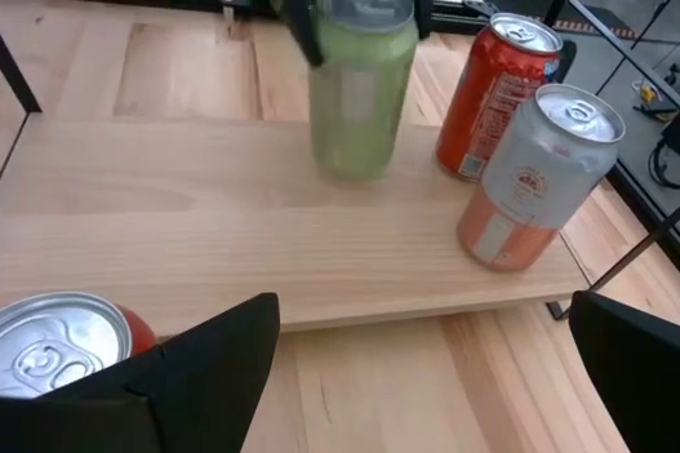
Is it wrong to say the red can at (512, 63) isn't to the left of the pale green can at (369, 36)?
No.

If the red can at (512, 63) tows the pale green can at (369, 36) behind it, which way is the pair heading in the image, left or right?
Right.

